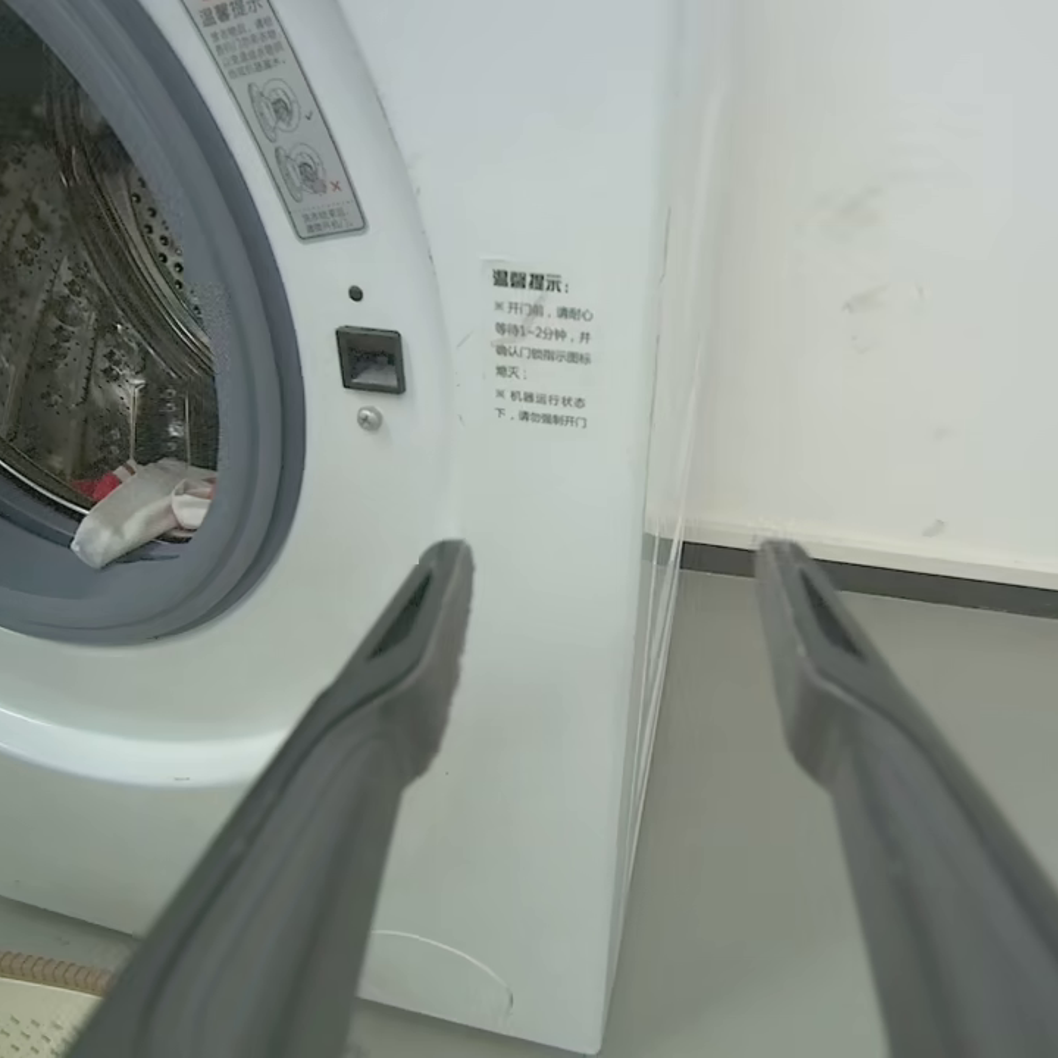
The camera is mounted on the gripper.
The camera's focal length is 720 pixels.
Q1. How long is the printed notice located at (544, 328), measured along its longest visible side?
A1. 4.9 centimetres.

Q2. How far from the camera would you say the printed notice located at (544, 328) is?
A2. 21.2 centimetres.

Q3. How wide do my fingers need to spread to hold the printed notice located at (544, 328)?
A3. 3.4 centimetres.

